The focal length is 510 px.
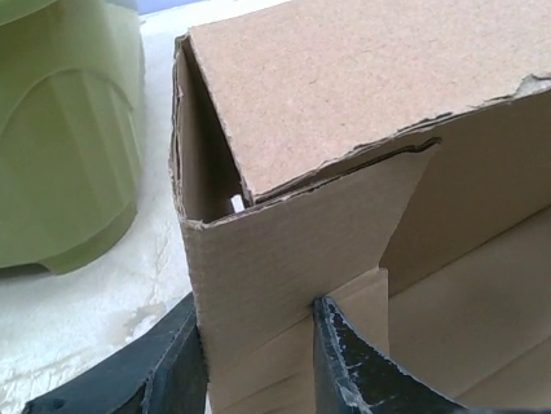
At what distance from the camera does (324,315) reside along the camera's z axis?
12.2cm

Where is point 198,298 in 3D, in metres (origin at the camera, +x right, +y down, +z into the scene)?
(-0.016, 0.019, 0.106)

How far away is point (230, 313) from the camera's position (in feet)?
0.38

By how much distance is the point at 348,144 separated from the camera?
93mm

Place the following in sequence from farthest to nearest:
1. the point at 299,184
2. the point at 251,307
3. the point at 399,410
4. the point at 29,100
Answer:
the point at 29,100
the point at 251,307
the point at 299,184
the point at 399,410

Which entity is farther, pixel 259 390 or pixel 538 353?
pixel 538 353

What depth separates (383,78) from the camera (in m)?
0.10

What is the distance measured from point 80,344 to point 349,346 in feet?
0.69

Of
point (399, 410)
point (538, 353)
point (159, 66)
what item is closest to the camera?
point (399, 410)

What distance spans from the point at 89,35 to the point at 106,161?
0.217 feet

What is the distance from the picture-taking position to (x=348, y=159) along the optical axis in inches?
3.62

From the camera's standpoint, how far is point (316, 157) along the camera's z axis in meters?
0.09

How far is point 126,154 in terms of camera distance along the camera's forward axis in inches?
11.30

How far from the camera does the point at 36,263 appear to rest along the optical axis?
0.941ft

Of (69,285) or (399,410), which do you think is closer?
(399,410)

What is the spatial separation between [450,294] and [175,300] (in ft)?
0.49

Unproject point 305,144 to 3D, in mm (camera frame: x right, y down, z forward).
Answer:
(6, -12, 94)

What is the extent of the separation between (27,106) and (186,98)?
0.12 meters

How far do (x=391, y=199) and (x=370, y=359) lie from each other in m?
0.04

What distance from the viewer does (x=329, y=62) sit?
0.352 ft

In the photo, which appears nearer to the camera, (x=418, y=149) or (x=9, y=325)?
(x=418, y=149)

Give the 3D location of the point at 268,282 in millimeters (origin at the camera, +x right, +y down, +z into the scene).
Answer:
(-2, 17, 111)

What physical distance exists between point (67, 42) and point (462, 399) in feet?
0.78
